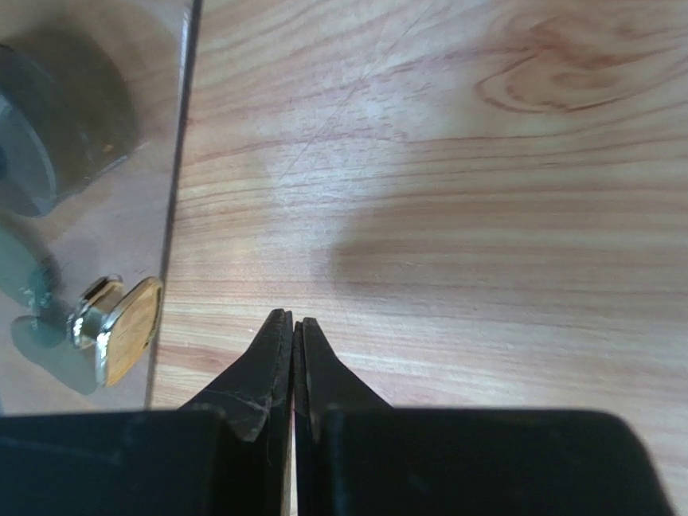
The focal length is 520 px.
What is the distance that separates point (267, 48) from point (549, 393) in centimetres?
12.0

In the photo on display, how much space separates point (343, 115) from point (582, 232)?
6.0cm

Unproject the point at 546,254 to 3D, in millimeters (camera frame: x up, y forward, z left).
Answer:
(1, 124, -47)

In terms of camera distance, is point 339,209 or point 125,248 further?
point 125,248

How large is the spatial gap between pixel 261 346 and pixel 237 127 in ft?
0.205

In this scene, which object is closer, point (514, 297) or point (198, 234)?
point (514, 297)

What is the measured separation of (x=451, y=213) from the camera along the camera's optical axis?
5.04 inches

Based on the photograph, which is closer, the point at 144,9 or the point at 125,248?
the point at 144,9

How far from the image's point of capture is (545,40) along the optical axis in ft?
0.325

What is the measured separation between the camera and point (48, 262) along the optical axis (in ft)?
0.720

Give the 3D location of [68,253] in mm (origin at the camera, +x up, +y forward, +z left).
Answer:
(2, 208, 117)

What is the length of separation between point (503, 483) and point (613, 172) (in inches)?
3.66

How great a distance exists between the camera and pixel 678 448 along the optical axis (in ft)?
0.464

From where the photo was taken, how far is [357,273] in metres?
0.151

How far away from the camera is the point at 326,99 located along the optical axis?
0.405 ft

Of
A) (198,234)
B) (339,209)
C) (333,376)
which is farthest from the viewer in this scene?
(198,234)

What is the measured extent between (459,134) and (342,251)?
0.049m

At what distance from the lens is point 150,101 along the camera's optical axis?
14.6 centimetres

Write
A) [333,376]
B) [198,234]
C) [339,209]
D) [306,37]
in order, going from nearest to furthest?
[333,376] < [306,37] < [339,209] < [198,234]

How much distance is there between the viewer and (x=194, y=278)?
186 mm

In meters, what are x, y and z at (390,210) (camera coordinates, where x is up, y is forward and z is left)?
(0.012, 0.134, -0.012)

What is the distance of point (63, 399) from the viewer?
31.3 centimetres

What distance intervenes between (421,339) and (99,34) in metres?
0.129
